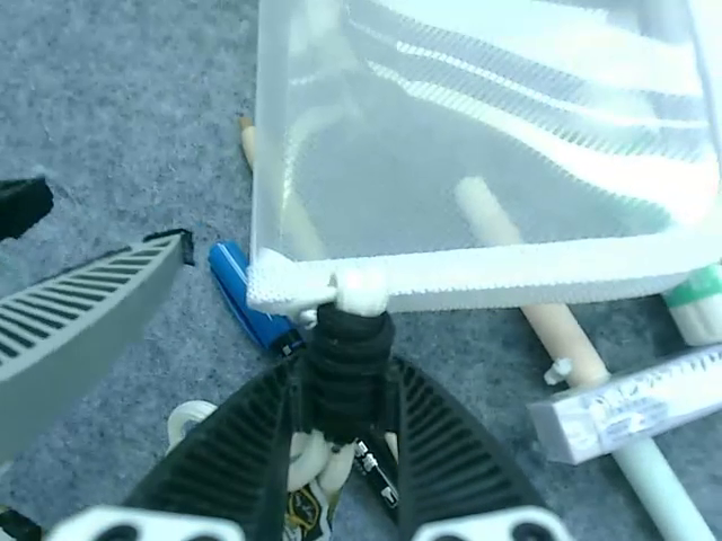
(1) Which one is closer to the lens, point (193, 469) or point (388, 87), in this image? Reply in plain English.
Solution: Pretty sure it's point (193, 469).
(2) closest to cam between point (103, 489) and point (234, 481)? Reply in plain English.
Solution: It looks like point (234, 481) is nearer.
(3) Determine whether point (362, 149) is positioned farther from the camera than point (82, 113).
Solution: Nope.
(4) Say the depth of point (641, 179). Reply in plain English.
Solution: Looks like 0.161 metres.
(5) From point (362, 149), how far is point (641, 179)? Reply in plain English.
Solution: They're about 0.092 metres apart.
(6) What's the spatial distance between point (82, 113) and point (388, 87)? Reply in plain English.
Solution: About 0.127 metres, straight-line.
